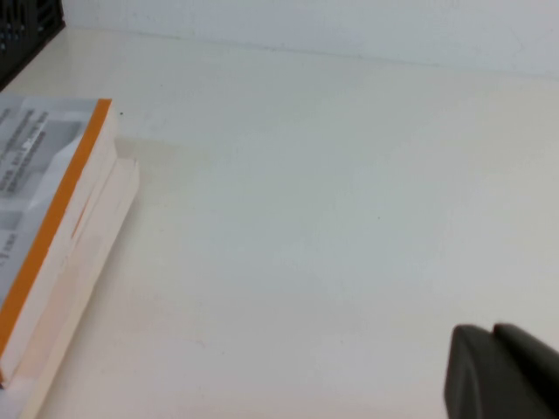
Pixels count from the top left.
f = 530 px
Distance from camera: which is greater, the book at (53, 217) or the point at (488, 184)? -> the point at (488, 184)
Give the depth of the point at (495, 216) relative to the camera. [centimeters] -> 38.7 centimeters
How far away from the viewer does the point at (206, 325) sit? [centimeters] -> 29.2 centimeters
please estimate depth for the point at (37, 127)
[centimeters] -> 31.6 centimeters
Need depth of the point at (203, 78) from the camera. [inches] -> 19.9 inches
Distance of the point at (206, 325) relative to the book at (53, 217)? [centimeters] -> 9.7 centimeters
